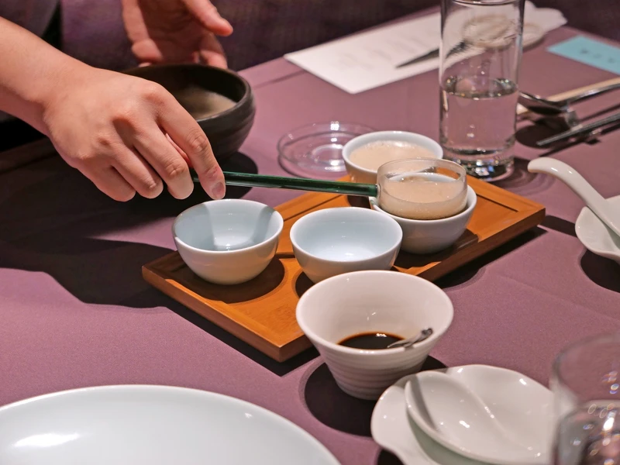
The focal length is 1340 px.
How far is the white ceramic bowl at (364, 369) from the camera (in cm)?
88.3
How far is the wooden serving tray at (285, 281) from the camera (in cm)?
103.2
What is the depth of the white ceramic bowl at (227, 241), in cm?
98.7
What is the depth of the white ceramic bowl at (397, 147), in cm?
109.2
